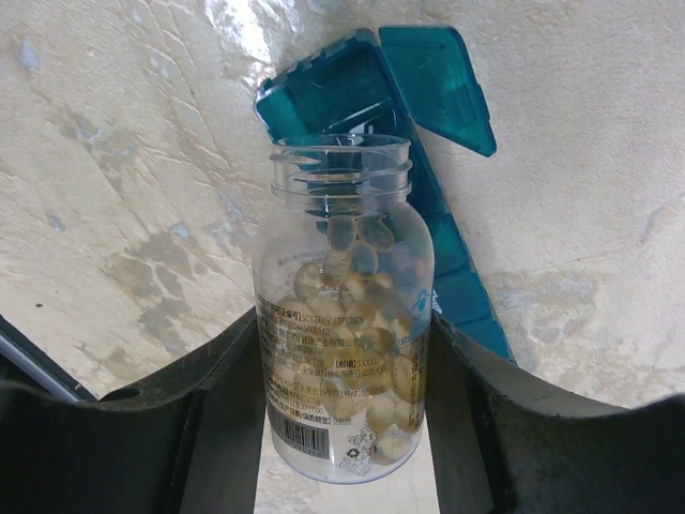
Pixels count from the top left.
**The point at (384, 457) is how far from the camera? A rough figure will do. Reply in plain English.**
The point at (384, 457) sits 12 cm from the camera.

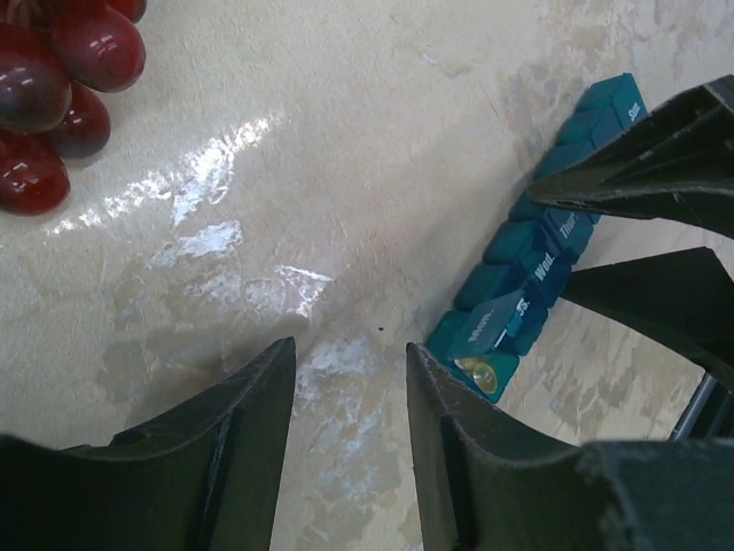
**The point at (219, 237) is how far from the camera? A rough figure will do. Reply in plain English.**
The point at (219, 237) sits 16 cm from the camera.

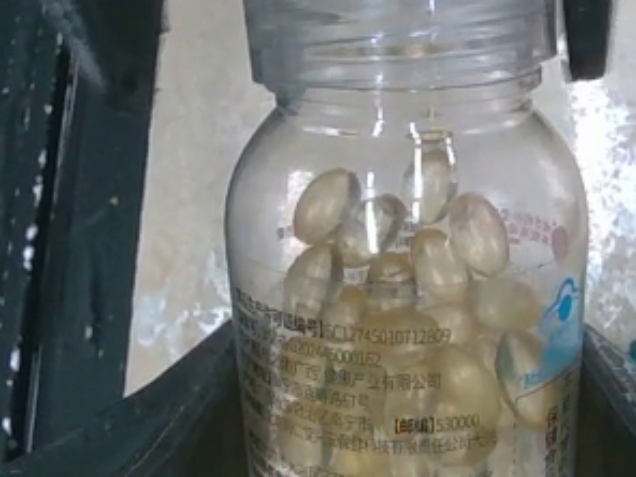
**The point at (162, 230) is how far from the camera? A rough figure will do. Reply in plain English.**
The point at (162, 230) sits 34 cm from the camera.

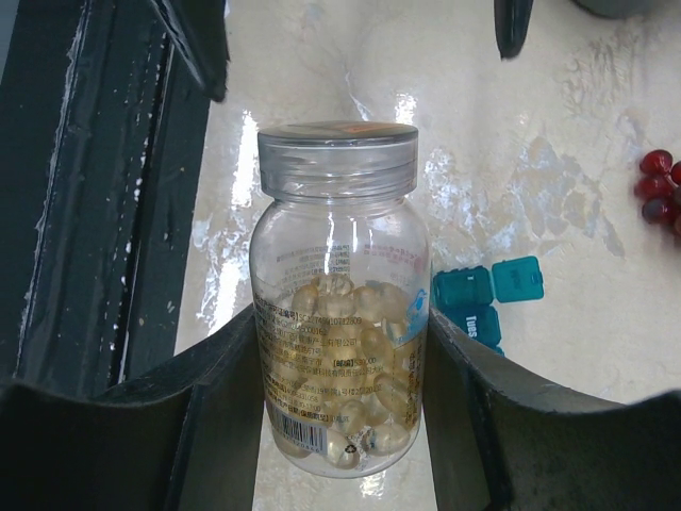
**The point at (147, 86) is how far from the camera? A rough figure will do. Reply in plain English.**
The point at (147, 86) sits 32 cm from the camera.

